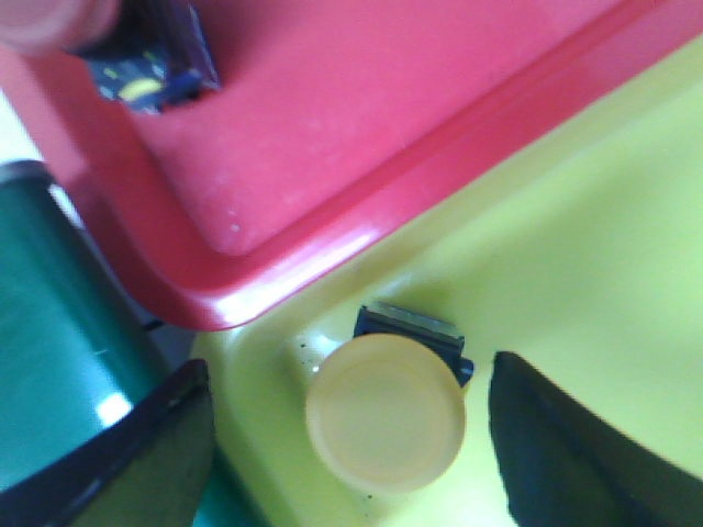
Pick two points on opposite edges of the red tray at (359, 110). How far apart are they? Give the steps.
Real span ≈ 19.2 cm
Edge pixels: (75, 199), (673, 49)
Span in the image = √((673 − 75)² + (199 − 49)²) = 617 px
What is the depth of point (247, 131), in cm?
20.5
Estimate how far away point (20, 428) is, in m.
0.149
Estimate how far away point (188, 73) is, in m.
0.176
